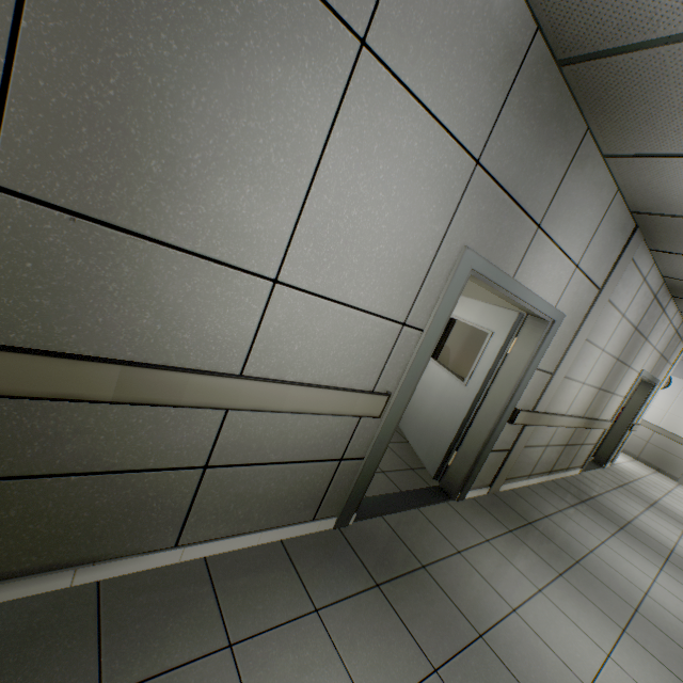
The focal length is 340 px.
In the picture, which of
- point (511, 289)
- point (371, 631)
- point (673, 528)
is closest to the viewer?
point (371, 631)

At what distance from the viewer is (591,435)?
5895mm

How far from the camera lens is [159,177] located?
1156 millimetres

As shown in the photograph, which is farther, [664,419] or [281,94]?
[664,419]

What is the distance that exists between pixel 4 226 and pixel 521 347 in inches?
144

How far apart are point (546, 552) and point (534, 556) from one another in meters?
0.27

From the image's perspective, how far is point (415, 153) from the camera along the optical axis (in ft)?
5.51

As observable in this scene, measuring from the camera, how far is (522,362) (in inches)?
131

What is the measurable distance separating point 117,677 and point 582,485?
6.80 metres

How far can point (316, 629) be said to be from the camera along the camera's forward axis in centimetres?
180

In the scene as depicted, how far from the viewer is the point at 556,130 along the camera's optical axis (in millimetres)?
2203

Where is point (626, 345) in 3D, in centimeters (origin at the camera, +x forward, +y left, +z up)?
(493, -412, -5)

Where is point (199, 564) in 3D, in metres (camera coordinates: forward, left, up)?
(1.88, 0.78, -1.22)

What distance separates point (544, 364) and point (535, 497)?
2.11 m

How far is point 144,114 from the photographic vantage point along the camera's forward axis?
1.07 m

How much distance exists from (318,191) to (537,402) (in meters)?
3.56

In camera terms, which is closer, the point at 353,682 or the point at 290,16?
the point at 290,16

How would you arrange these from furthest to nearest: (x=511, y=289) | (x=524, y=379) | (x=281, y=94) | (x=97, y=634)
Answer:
(x=524, y=379)
(x=511, y=289)
(x=97, y=634)
(x=281, y=94)

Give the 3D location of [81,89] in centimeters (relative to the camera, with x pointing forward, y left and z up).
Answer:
(98, 74, 72)

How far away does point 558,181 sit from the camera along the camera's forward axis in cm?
244

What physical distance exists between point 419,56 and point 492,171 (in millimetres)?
802

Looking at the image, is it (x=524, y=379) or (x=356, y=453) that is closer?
(x=356, y=453)

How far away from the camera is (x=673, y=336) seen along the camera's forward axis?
6.39 metres
